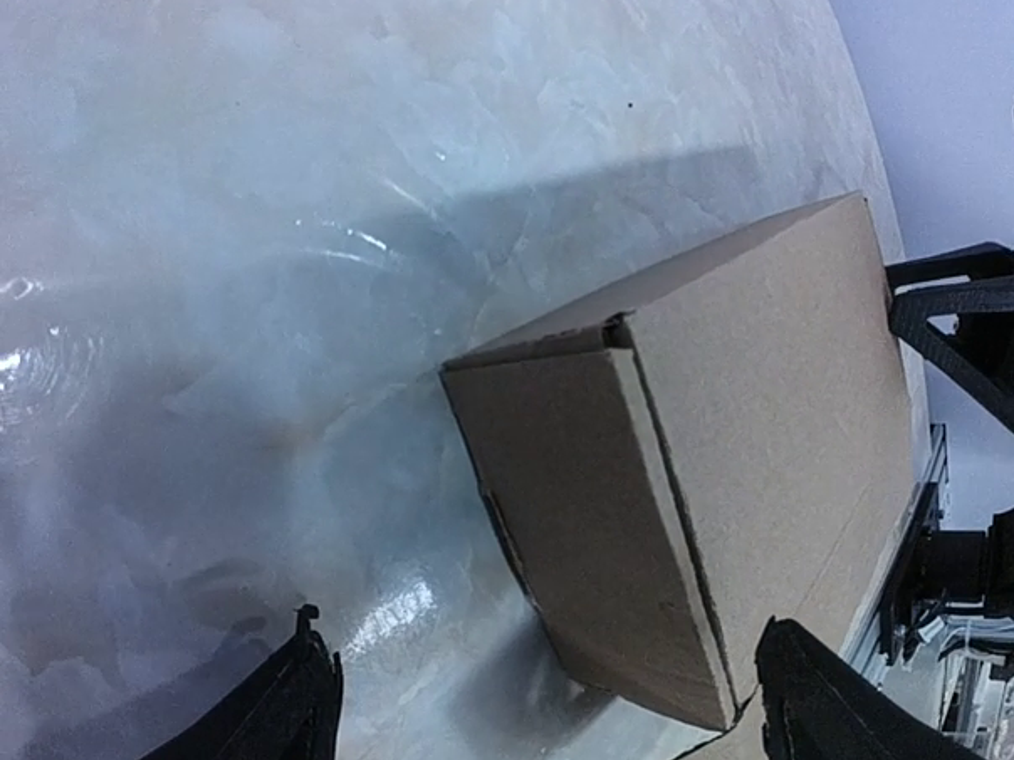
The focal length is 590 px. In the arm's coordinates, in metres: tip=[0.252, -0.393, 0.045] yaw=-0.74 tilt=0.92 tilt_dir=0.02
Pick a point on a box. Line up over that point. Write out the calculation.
Box: at (689, 440)
Going straight down, the gripper lands at: (426, 614)
Gap right in the image ≈ 0.021 m
Gap up in the image ≈ 0.038 m
Image right, in the arm's axes = (cos(yaw), sin(yaw)) = (cos(-0.74), sin(-0.74)) = (0.738, -0.674)
Image up, in the arm's axes = (-sin(yaw), cos(yaw)) = (0.674, 0.738)
Move = gap right × image right + gap up × image up = 0.021 × (0.738, -0.674) + 0.038 × (0.674, 0.738) = (0.041, 0.014) m
Target = tip + move = (0.252, -0.393) + (0.041, 0.014) = (0.293, -0.379) m
Length of the move = √(0.041² + 0.014²) = 0.043 m
Lined up before the move (within 0.02 m)? 0.043 ≥ 0.02, so no
